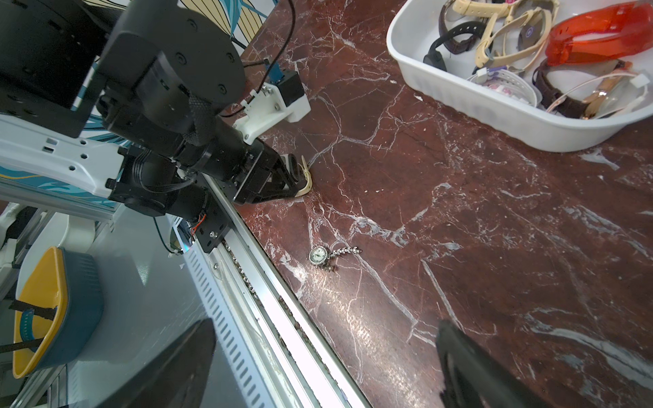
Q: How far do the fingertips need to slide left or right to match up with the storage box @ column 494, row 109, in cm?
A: 16.2 centimeters right
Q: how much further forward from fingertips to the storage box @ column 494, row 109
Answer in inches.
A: 6.6 inches
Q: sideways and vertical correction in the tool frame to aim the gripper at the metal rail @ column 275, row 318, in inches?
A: 2.5 inches left and 7.3 inches down
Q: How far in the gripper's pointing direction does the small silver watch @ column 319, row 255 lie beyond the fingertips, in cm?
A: 17.6 centimeters
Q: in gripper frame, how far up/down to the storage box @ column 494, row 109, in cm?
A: 6.3 centimeters up
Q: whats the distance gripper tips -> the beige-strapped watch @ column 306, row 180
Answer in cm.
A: 25.9 centimeters
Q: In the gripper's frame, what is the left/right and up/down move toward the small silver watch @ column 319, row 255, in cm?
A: 0.3 centimeters left and 10.5 centimeters down
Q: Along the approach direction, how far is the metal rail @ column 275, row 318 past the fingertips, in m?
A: 0.151 meters
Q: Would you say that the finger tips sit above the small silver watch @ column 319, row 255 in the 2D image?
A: no
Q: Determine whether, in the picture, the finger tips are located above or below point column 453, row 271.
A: below
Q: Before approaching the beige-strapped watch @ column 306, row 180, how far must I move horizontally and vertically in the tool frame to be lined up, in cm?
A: 2.3 centimeters left and 3.9 centimeters down
